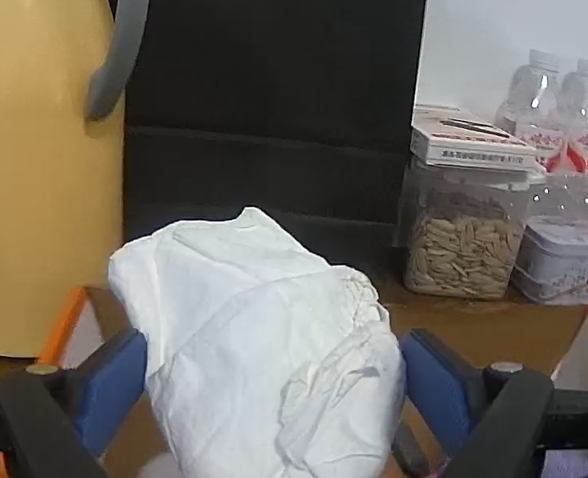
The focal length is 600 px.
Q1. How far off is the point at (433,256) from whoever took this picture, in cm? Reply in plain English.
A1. From the lens, the point at (433,256) is about 51.1 centimetres away.

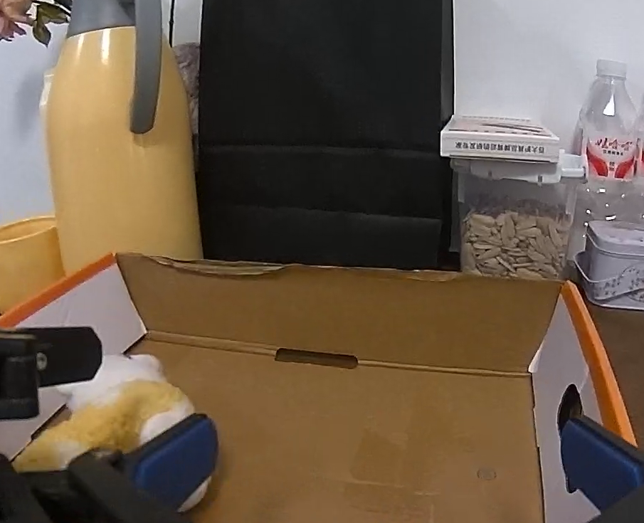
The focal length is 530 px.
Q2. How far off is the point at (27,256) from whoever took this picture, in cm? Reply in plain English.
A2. From the lens, the point at (27,256) is about 45.0 centimetres away.

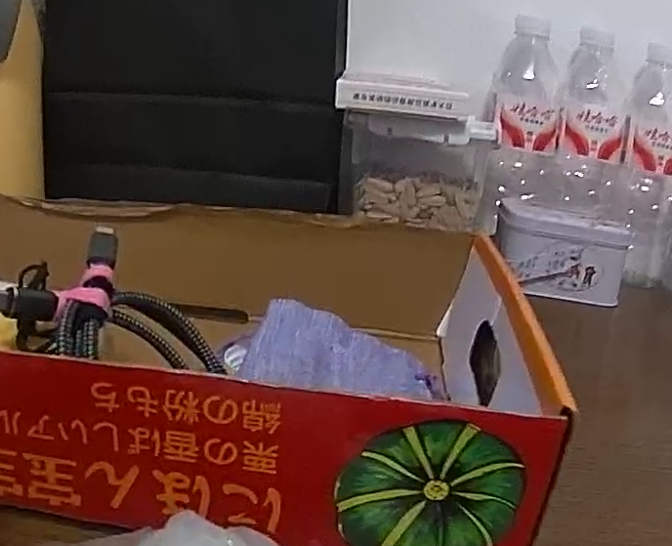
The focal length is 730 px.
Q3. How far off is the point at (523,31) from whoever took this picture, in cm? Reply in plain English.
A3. From the lens, the point at (523,31) is about 61.7 centimetres away.

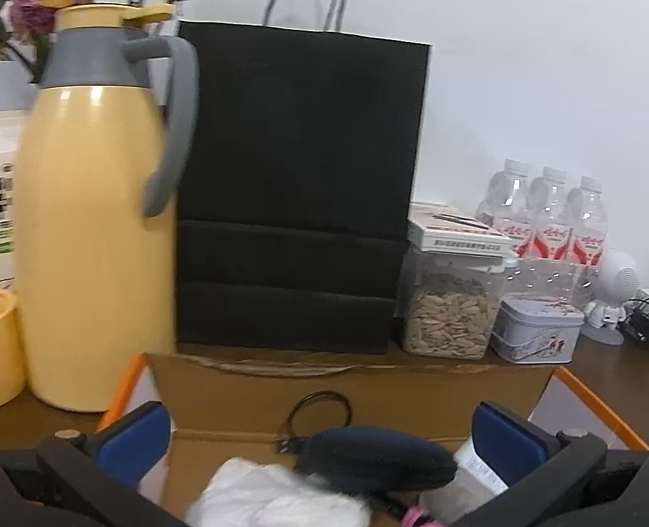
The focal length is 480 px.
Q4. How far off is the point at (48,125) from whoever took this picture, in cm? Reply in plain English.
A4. From the lens, the point at (48,125) is about 28.6 centimetres away.

